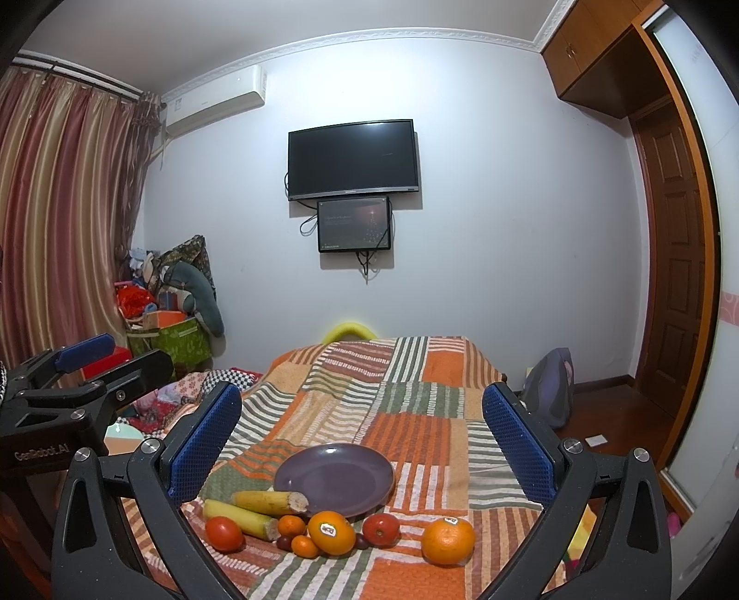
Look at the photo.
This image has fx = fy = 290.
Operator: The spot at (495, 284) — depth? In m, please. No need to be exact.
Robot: 1.47 metres.
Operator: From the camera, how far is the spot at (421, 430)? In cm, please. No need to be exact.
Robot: 52 centimetres.
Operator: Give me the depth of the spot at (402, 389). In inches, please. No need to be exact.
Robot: 28 inches.
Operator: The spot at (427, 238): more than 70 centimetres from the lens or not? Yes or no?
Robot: Yes.
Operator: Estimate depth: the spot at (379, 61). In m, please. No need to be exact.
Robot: 1.31 metres.
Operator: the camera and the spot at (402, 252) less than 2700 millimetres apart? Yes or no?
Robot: Yes.
